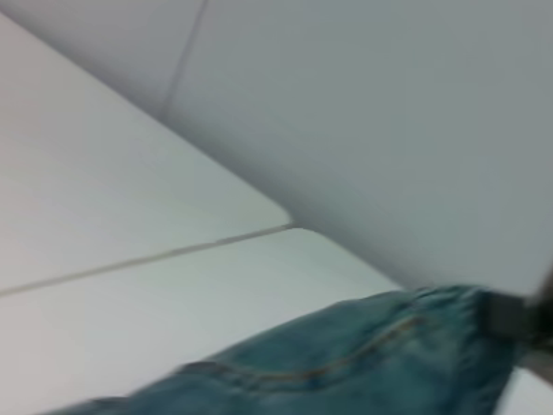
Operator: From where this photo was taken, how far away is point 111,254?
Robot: Its depth is about 52.2 centimetres.
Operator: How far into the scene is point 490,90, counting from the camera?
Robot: Depth: 63.9 centimetres.
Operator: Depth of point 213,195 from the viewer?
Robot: The depth is 67.6 centimetres.
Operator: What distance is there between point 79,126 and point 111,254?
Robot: Roughly 20.5 centimetres in a straight line.
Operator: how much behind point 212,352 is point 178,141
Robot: It's 29.0 centimetres farther away.
